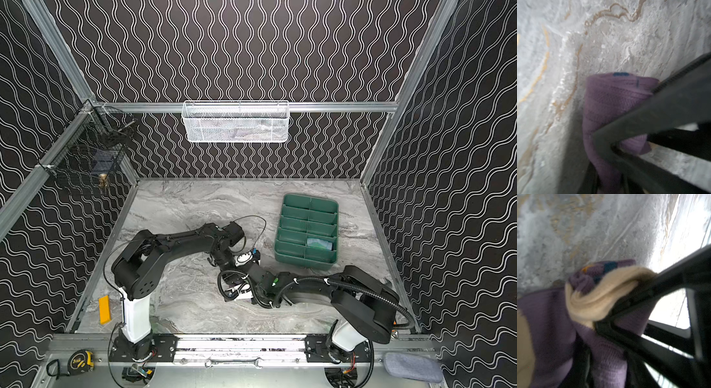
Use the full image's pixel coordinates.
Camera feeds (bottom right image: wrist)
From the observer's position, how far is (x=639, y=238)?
0.117m

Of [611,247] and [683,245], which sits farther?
[683,245]

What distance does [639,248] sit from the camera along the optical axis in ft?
0.394

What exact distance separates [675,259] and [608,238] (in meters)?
0.114

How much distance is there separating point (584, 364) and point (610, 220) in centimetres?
10.5

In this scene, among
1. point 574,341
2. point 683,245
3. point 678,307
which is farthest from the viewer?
point 678,307

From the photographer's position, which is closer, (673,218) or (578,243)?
(578,243)

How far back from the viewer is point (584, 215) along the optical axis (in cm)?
8.2

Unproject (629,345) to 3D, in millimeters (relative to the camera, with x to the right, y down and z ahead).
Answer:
(10, 33, 73)

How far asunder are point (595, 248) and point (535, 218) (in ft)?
0.145

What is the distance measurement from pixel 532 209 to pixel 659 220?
0.128 m

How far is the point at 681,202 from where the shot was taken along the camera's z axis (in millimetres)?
143

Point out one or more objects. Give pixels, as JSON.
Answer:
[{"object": "purple sock", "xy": [550, 319]}]

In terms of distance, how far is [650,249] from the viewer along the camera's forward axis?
5.10 inches

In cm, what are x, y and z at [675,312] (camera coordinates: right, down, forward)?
(10.6, 3.4, 19.5)

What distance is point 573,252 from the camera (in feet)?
0.273

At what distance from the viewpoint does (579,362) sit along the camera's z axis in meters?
0.068

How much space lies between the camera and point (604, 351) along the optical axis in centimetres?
8.1
